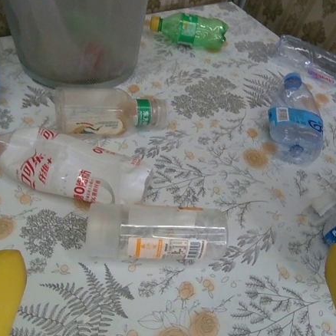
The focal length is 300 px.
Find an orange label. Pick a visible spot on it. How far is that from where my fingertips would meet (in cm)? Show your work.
Where the fingertips would meet: at (173, 261), depth ≈ 9.4 cm
Orange label: at (166, 248), depth ≈ 31.4 cm
Ahead = object depth − fingertip depth = 31.4 − 9.4 = 22.0 cm
Right of the fingertips ≈ -0.3 cm
Down from the fingertips ≈ 6.6 cm
Distance = √(ahead² + right² + down²) = √(22.0² + (-0.3)² + 6.6²) = 23.0 cm
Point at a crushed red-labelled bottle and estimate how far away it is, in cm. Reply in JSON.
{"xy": [65, 170], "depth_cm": 35.5}
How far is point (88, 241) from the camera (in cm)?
30.4
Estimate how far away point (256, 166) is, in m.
0.46
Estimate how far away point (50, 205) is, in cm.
36.7
